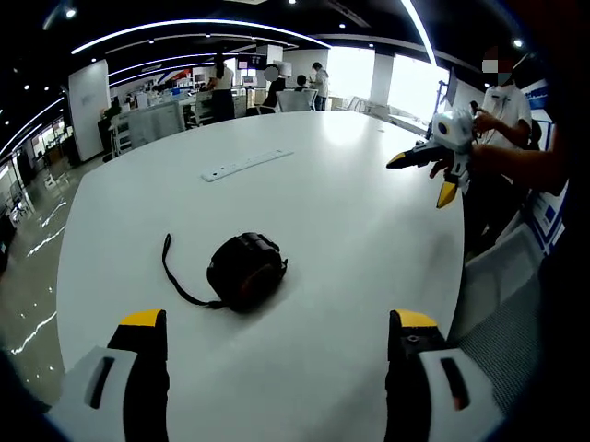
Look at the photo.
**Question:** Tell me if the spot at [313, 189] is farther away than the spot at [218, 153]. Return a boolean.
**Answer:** false

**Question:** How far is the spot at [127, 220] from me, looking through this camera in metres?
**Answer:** 0.32 metres

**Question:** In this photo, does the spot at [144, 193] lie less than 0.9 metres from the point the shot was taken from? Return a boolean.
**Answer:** true

